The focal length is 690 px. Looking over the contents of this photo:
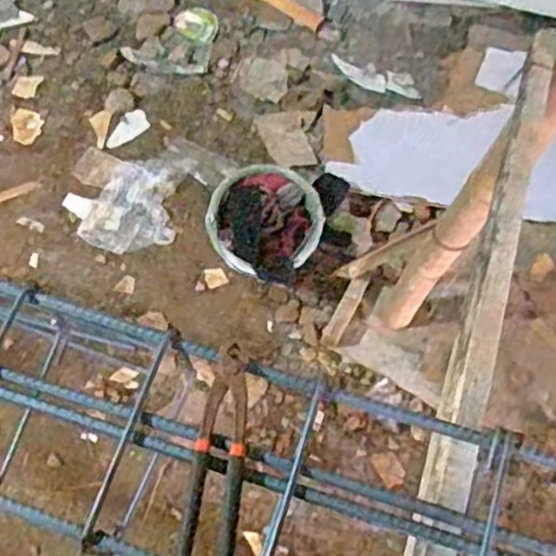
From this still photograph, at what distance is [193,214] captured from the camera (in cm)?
161.3

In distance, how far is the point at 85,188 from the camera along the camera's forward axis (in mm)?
1636

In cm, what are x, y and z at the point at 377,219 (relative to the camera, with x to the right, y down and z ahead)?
(23.4, -13.9, 162.0)

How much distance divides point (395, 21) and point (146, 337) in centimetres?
110.9

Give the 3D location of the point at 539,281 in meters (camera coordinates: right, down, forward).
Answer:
(0.593, 0.008, 1.573)

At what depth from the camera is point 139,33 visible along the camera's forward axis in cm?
182.7

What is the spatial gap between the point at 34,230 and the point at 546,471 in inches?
47.91

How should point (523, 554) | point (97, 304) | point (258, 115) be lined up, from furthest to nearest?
point (258, 115) → point (97, 304) → point (523, 554)

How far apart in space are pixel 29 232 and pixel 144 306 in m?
0.324

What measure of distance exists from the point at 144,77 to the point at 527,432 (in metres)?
1.253

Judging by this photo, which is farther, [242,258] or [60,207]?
[60,207]

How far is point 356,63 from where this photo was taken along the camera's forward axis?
1.843 m

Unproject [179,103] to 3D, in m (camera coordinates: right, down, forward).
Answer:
(-0.254, -0.447, 1.756)

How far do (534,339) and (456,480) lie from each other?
1.002 meters

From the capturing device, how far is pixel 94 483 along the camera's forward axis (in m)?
1.366

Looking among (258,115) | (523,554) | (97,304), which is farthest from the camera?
(258,115)

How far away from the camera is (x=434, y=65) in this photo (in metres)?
1.834

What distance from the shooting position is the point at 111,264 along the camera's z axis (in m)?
1.560

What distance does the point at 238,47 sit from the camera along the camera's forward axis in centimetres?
183.9

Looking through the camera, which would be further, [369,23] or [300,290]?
[369,23]

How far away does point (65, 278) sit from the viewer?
1523 mm

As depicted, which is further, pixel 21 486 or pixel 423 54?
pixel 423 54

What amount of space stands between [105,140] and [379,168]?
67.7 cm
